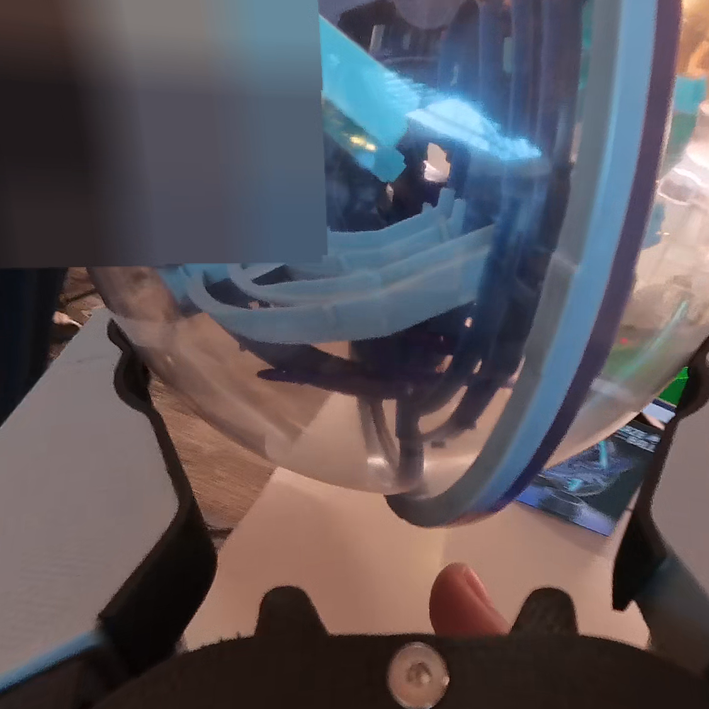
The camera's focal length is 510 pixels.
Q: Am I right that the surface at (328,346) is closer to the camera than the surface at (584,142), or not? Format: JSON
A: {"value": false}
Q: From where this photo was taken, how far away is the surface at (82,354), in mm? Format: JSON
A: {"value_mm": 108}
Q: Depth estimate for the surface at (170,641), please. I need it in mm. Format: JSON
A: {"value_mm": 73}
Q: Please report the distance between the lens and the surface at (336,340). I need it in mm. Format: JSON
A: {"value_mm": 85}
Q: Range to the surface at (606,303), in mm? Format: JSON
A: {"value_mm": 61}
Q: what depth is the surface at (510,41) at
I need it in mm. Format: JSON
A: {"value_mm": 67}
